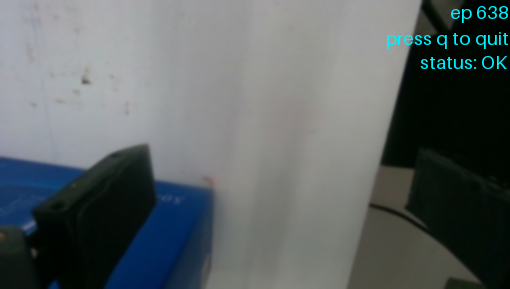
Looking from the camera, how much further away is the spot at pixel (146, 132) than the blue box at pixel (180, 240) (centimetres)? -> 5.9 centimeters
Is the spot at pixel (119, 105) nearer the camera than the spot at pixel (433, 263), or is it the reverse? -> The spot at pixel (119, 105)
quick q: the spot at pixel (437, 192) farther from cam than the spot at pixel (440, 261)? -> No
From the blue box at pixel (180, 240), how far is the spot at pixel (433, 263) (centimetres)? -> 118.2 centimeters
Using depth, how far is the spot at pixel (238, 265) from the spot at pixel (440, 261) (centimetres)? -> 108.7 centimeters
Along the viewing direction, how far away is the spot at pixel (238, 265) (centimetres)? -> 26.4 centimeters
